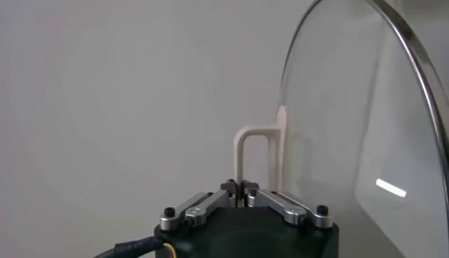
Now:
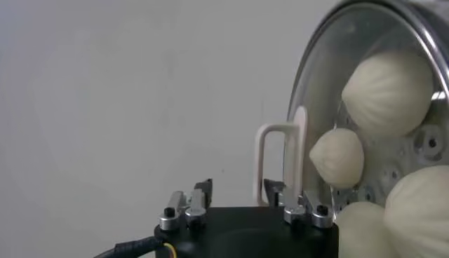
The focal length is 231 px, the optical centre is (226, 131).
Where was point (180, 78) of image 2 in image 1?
out of view
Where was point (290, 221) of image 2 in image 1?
on the gripper
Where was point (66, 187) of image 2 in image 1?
[75, 27]
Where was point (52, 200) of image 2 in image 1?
[64, 42]
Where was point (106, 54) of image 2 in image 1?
out of view
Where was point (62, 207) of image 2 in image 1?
[74, 49]
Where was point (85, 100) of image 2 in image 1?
out of view
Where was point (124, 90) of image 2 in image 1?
out of view
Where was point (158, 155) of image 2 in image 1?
out of view
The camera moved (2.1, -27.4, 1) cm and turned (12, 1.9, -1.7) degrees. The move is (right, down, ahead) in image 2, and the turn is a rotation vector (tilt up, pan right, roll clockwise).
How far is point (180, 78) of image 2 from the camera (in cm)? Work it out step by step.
Match in image 1: out of view, so can't triangulate
Depth by eye ≈ 52.5 cm
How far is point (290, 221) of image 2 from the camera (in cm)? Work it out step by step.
Match in image 1: it moves with the camera, so can't triangulate
Depth by eye ≈ 15.3 cm
